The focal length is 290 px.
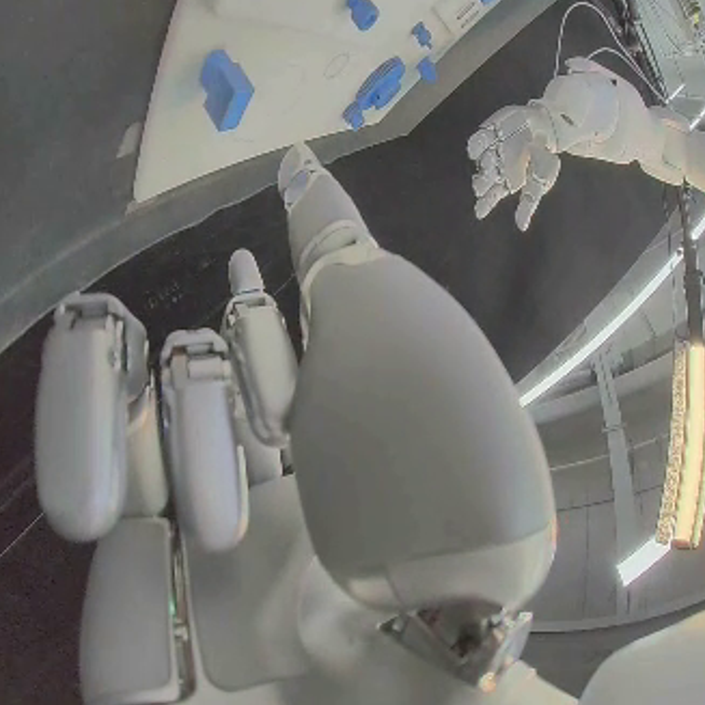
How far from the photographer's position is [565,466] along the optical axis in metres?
2.479

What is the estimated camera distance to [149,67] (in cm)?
7.7

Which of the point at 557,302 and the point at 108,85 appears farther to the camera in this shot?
the point at 557,302

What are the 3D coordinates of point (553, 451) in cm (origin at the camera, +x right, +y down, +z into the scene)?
(211.6, 90.1, 266.3)

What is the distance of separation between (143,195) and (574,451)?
137.31 inches

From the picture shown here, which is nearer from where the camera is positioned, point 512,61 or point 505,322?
point 512,61

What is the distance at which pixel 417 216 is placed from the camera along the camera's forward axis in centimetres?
99.0

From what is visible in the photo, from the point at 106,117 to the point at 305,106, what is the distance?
0.543ft

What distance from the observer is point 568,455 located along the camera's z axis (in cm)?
251.4

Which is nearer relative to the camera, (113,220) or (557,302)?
(113,220)

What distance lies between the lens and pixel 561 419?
278.9 cm

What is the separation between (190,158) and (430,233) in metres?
0.982

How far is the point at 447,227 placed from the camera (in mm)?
1000

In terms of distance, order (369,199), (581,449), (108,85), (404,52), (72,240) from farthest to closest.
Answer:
(581,449)
(369,199)
(404,52)
(72,240)
(108,85)

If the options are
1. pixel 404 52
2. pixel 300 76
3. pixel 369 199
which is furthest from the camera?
pixel 369 199

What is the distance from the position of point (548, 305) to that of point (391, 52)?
1.213 metres

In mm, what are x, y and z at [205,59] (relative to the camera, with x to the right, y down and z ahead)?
(-66, -104, 92)

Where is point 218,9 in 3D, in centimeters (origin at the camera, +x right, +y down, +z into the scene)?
(-4.4, -9.1, 6.2)

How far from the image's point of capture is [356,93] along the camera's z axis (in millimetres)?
247

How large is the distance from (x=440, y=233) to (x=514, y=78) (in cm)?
50.6

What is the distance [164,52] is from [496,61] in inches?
37.55

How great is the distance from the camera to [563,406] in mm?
2838

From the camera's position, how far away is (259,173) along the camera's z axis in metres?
0.263
